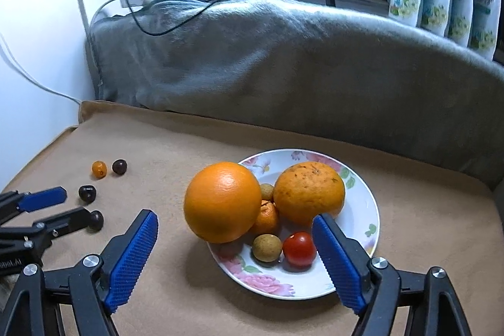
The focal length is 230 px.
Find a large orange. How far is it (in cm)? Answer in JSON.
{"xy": [222, 206], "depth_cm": 17.1}
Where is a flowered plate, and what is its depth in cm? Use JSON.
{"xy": [280, 281], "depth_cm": 17.4}
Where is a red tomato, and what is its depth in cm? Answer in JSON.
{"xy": [299, 247], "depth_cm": 18.9}
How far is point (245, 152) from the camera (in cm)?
32.6
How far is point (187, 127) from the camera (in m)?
0.39
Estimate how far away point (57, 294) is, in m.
0.05
